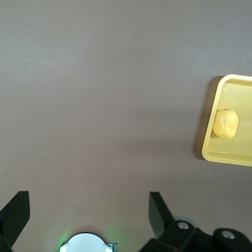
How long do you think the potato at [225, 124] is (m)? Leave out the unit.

0.088

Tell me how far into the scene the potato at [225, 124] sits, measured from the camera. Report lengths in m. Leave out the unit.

0.580

